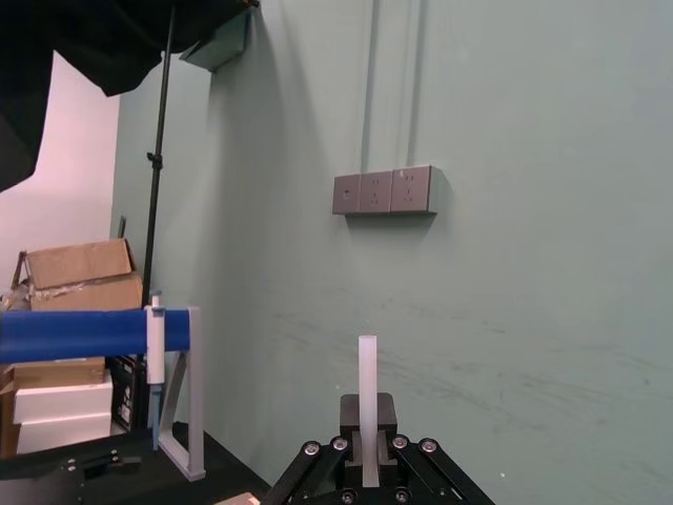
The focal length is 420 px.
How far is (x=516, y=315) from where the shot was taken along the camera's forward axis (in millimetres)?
669

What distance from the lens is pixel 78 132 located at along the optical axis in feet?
7.613

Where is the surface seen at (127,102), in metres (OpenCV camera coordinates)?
(-1.212, -0.892, 2.339)

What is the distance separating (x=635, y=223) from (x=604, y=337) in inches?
6.39

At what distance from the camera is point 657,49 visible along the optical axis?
551 millimetres

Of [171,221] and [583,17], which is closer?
[583,17]

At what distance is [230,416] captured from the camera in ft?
4.307

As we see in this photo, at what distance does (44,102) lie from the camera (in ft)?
3.691

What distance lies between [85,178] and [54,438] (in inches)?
57.80

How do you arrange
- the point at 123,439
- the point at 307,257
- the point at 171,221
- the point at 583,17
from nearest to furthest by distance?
the point at 583,17, the point at 123,439, the point at 307,257, the point at 171,221

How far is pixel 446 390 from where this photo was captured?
0.755 meters

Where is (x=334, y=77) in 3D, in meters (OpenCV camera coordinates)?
(-0.014, -0.451, 1.023)

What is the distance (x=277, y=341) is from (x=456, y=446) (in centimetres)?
57.5

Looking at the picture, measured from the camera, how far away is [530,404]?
25.35 inches

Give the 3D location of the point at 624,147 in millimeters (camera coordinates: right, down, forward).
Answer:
(395, -155, 572)

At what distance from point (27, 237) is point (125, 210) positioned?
0.532 metres

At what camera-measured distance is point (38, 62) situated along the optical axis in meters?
1.106

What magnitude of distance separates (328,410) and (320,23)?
981 millimetres

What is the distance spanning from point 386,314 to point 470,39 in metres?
0.549

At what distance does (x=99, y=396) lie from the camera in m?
1.580

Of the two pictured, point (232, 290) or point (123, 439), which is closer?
point (123, 439)

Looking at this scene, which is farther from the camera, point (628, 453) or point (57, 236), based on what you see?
point (57, 236)

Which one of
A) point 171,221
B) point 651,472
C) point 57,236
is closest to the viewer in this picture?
point 651,472
